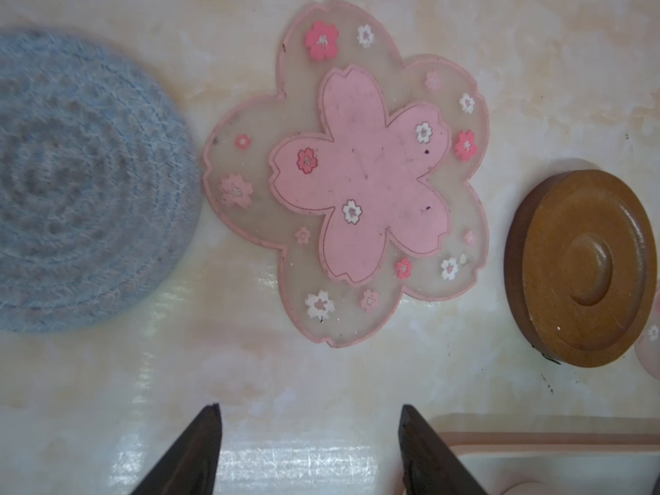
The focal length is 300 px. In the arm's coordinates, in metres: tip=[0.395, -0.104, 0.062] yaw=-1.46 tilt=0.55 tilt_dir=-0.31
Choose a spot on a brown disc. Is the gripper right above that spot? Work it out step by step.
Brown disc: pixel (580, 248)
Where the gripper would land: (282, 367)
Offset right in the picture ≈ 0.180 m
Offset up in the picture ≈ 0.054 m
Picture right, in the arm's axes = (cos(yaw), sin(yaw)) = (cos(-1.46), sin(-1.46)) = (0.111, -0.994)
Picture up, in the arm's axes = (-sin(yaw), cos(yaw)) = (0.994, 0.111)
Move = offset right × picture right + offset up × picture up = 0.180 × (0.111, -0.994) + 0.054 × (0.994, 0.111) = (0.074, -0.173) m
Goal = tip + move = (0.395, -0.104) + (0.074, -0.173) = (0.469, -0.277) m
Length of the move = √(0.074² + (-0.173)²) = 0.188 m
Lined up (within 0.02 m)? 0.188 ≥ 0.02, so no
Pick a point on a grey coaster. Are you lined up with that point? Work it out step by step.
Grey coaster: pixel (45, 178)
Where the gripper would land: (282, 367)
Offset right in the picture ≈ -0.093 m
Offset up in the picture ≈ 0.078 m
Picture right, in the arm's axes = (cos(yaw), sin(yaw)) = (cos(-1.46), sin(-1.46)) = (0.111, -0.994)
Picture up, in the arm's axes = (-sin(yaw), cos(yaw)) = (0.994, 0.111)
Move = offset right × picture right + offset up × picture up = -0.093 × (0.111, -0.994) + 0.078 × (0.994, 0.111) = (0.067, 0.101) m
Goal = tip + move = (0.395, -0.104) + (0.067, 0.101) = (0.462, -0.003) m
Length of the move = √(0.067² + 0.101²) = 0.121 m
Lined up (within 0.02 m)? 0.121 ≥ 0.02, so no
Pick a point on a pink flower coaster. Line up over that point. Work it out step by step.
Pink flower coaster: pixel (340, 163)
Where the gripper would land: (282, 367)
Offset right in the picture ≈ 0.028 m
Offset up in the picture ≈ 0.092 m
Picture right, in the arm's axes = (cos(yaw), sin(yaw)) = (cos(-1.46), sin(-1.46)) = (0.111, -0.994)
Picture up, in the arm's axes = (-sin(yaw), cos(yaw)) = (0.994, 0.111)
Move = offset right × picture right + offset up × picture up = 0.028 × (0.111, -0.994) + 0.092 × (0.994, 0.111) = (0.095, -0.018) m
Goal = tip + move = (0.395, -0.104) + (0.095, -0.018) = (0.490, -0.122) m
Length of the move = √(0.095² + (-0.018)²) = 0.097 m
Lined up to begin with (within 0.02 m)? 0.097 ≥ 0.02, so no
